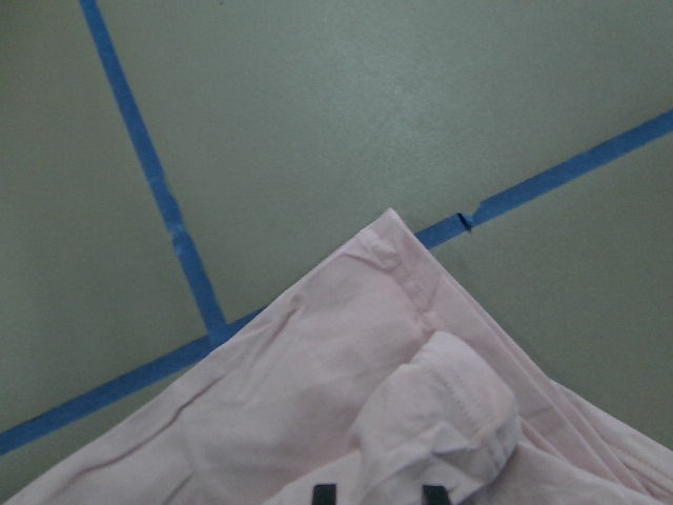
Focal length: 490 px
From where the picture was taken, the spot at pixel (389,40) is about 27cm away.
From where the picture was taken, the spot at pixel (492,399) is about 18cm away.
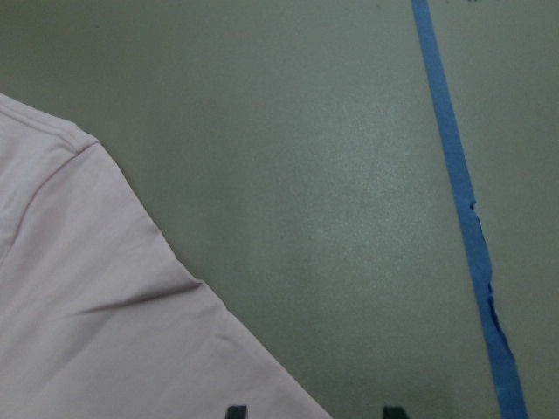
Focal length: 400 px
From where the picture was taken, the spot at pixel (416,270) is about 18cm away.
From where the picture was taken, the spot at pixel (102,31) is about 27cm away.
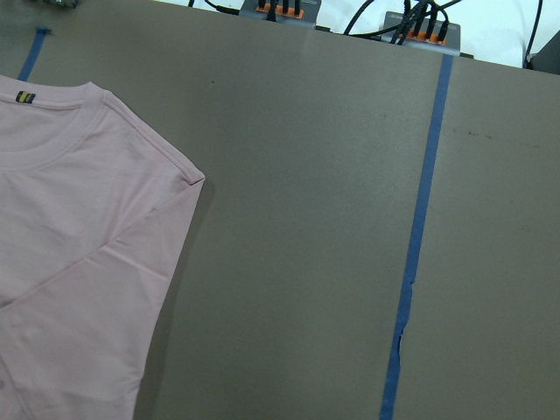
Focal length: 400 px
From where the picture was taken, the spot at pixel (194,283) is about 34cm away.
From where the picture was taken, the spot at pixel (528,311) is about 33cm away.
